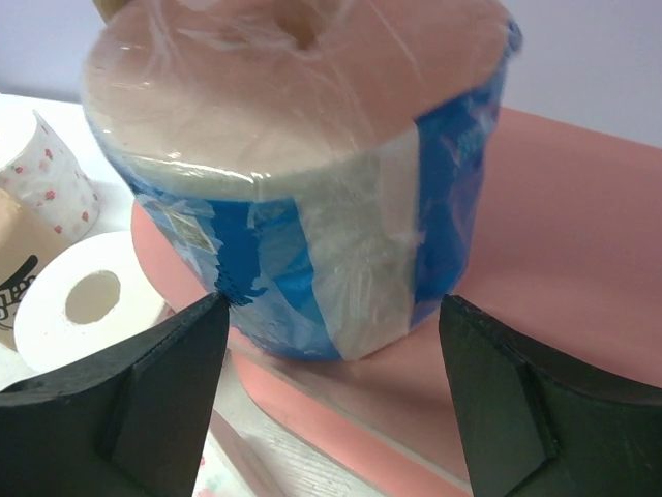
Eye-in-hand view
<question>Depth to the blue roll located at [321, 176], please. Round it. Answer in a sentence.</question>
<answer>The scene depth at the blue roll located at [321, 176] is 4 in.</answer>
<question>Depth to the pink board located at [610, 238], please. Round it. Answer in a sentence.</question>
<answer>The scene depth at the pink board located at [610, 238] is 7 in.</answer>
<question>Depth to point [325, 428], please. Round it. Answer in a sentence.</question>
<answer>The scene depth at point [325, 428] is 12 in.</answer>
